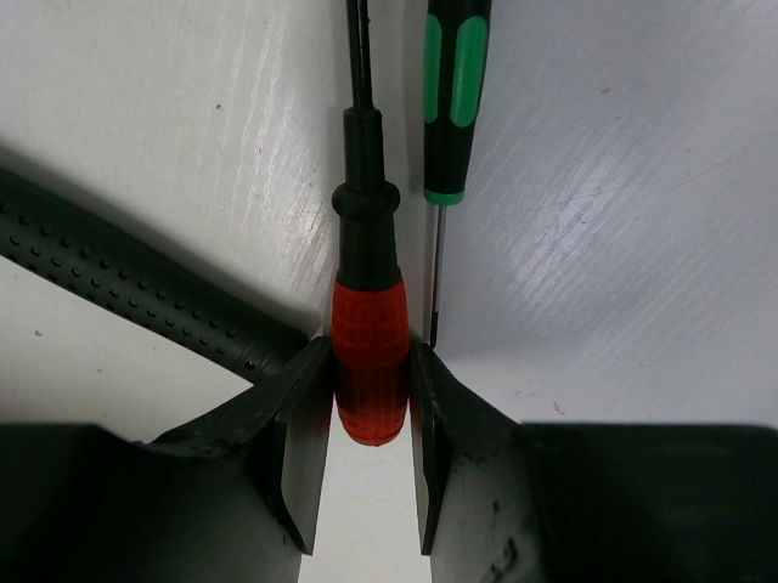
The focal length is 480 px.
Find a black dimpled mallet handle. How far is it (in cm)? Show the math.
Location: (134, 284)
Edges: (122, 316), (155, 252)
Span in pixels = sqrt((155 - 122)**2 + (316 - 252)**2) = 72 px
True span ~ 2.1 cm
Distance = focal length * true span / span in pixels = 480 * 2.1 / 72 = 14.0 cm
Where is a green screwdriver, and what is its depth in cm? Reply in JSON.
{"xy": [452, 85], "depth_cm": 9.5}
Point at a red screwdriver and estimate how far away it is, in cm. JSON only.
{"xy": [362, 243], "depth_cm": 11.3}
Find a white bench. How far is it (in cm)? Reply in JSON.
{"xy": [633, 219], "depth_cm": 11.9}
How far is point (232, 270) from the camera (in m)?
0.14
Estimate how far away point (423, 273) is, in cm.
13.3
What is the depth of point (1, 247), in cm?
12.3
